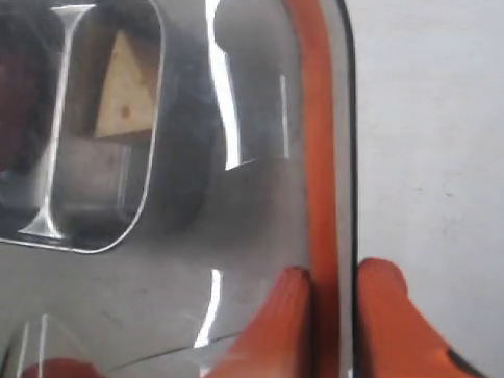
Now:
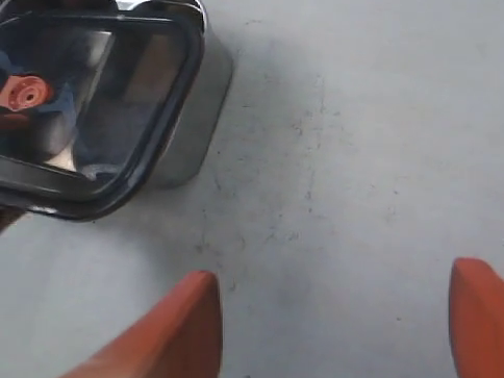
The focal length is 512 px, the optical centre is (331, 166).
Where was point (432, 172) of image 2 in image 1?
[493, 160]
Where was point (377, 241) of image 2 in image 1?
[435, 263]
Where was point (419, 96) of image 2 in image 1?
[457, 59]
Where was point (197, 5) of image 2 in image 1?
[145, 2]
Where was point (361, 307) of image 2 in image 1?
hidden
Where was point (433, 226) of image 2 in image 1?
out of view
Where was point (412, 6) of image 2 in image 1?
out of view
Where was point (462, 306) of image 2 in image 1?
on the gripper
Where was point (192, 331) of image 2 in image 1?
on the gripper
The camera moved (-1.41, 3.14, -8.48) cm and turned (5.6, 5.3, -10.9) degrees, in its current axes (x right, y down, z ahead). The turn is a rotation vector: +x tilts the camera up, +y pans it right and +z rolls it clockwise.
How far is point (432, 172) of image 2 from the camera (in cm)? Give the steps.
Match in image 1: (493, 160)
Lens distortion: small
Corrected for the turn = (493, 160) rotated by (-5.6, -5.3, 10.9) degrees = (437, 235)
Parallax in y = 235 − 172 = 63 px
Pixels from centre = 235 − 166 = 69 px
Depth = (focal length × move down − pixels from centre × move ahead) ÷ parallax = (512 × 3.14 − 69 × (-8.48)) ÷ 63 = (1607.68 − (-585.12)) ÷ 63 = 2192.8 ÷ 63 = 34.8 cm
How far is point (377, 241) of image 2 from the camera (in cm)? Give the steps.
Match in image 1: (435, 263)
Lens distortion: small
Corrected for the turn = (435, 263) rotated by (-5.6, -5.3, 10.9) degrees = (364, 328)
Parallax in y = 328 − 241 = 87 px
Pixels from centre = 328 − 166 = 162 px
Depth = (focal length × move down − pixels from centre × move ahead) ÷ parallax = (512 × 3.14 − 162 × (-8.48)) ÷ 87 = (1607.68 − (-1373.76)) ÷ 87 = 2981.44 ÷ 87 = 34.3 cm
